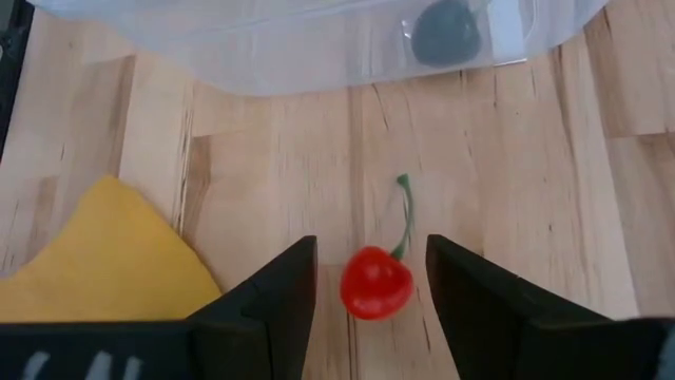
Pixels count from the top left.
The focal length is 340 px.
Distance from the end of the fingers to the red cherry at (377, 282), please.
1.3 cm
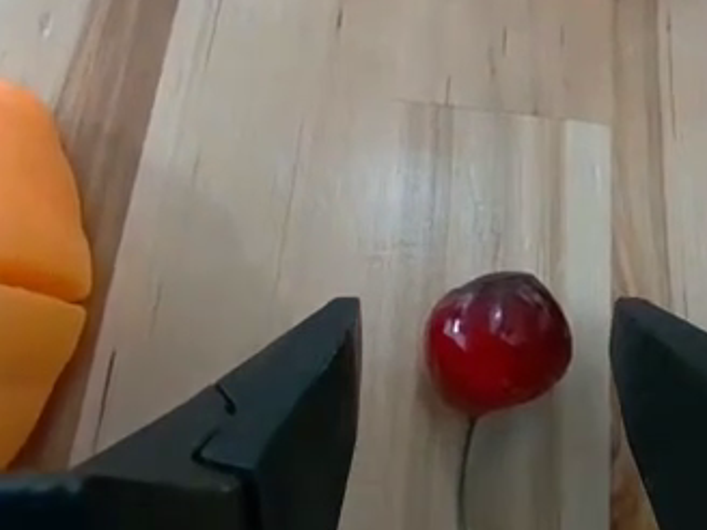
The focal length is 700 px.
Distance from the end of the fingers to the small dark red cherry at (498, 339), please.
0.5 cm
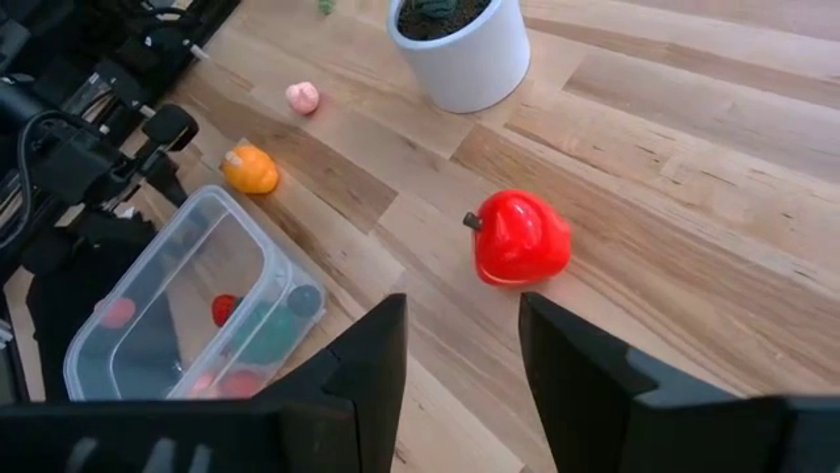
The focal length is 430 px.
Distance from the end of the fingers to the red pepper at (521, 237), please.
13.7 cm
